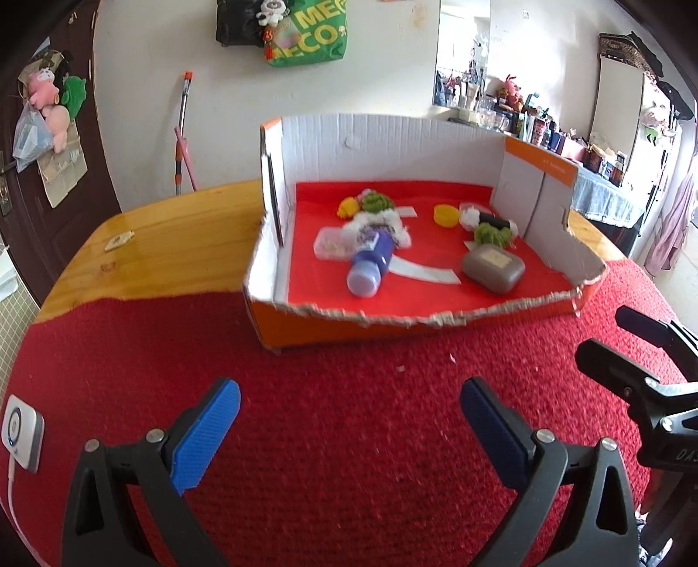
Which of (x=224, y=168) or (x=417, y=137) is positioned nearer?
(x=417, y=137)

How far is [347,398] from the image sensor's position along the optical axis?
0.455ft

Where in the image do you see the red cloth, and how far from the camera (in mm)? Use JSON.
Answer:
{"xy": [327, 436], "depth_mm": 124}

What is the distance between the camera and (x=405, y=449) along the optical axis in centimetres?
11.8

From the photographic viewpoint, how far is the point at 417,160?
27.7 cm

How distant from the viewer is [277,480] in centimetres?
10.6

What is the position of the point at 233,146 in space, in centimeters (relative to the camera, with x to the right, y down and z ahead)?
(-55.9, -74.4, 104.1)

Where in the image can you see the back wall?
(145, 109)

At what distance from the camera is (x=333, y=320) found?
0.125m

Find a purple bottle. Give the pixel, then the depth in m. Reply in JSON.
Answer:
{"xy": [369, 266], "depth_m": 0.176}

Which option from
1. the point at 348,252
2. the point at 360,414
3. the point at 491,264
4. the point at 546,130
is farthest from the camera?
the point at 546,130

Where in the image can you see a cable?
(11, 479)

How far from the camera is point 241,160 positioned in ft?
3.626

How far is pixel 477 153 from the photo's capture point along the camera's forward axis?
26.8cm

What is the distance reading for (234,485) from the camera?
0.101 m

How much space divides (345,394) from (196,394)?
8.9cm

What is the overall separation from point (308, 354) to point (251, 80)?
128.5 cm

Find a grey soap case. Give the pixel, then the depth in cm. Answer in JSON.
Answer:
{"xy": [493, 268], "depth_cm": 18.6}

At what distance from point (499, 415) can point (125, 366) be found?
0.225 meters

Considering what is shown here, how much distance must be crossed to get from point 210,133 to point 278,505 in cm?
139.7

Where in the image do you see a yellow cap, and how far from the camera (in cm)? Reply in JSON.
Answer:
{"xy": [446, 215], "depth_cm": 27.1}

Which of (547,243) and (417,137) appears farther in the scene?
(417,137)

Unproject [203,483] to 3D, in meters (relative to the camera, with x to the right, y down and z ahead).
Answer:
(-0.075, 0.094, 0.098)
